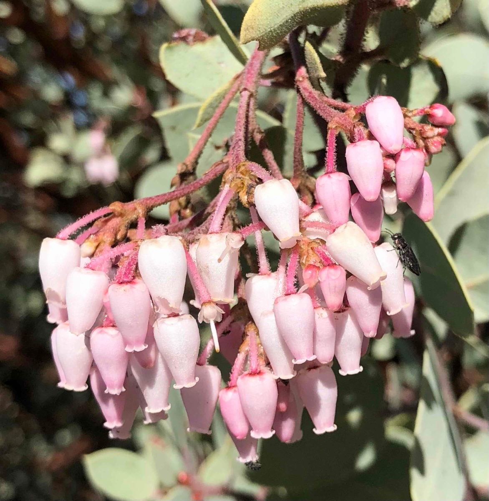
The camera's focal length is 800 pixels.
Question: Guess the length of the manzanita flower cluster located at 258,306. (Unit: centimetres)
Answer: 4.7 cm

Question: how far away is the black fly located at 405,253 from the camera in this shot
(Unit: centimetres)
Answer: 8.7 cm

